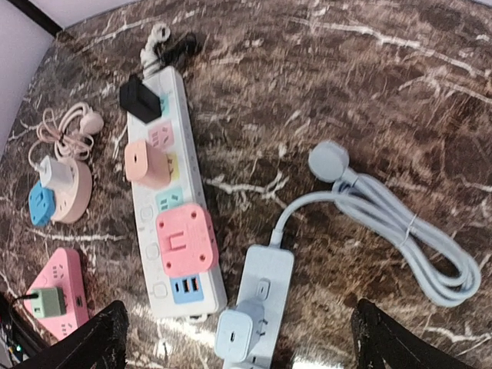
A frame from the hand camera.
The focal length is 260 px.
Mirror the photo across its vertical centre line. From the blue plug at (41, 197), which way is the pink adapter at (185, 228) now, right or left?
Left
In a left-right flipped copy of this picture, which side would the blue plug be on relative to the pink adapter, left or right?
Right
